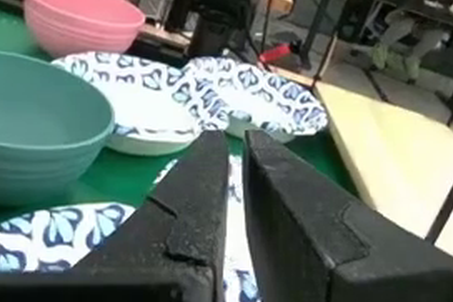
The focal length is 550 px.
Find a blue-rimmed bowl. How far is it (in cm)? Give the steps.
Pixel: (298, 110)
Edges: (194, 83), (321, 129)
Size in the image = √((321 - 194)² + (129 - 83)²) = 135 px
True size ≈ 14.9 cm
Distance = focal length · true size / size in the image = 550 · 14.9 / 135 = 60.7 cm
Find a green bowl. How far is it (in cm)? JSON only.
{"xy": [14, 110], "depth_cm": 43.7}
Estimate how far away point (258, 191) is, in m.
0.089
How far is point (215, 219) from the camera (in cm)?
7.0
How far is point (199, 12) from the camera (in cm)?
75.5
